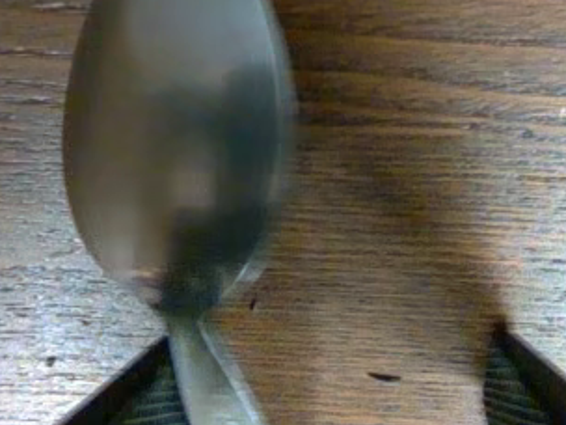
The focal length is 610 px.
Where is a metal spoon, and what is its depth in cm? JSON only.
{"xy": [177, 112], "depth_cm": 7.0}
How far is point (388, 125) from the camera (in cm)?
7.8
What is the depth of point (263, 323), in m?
0.095
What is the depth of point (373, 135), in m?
0.079
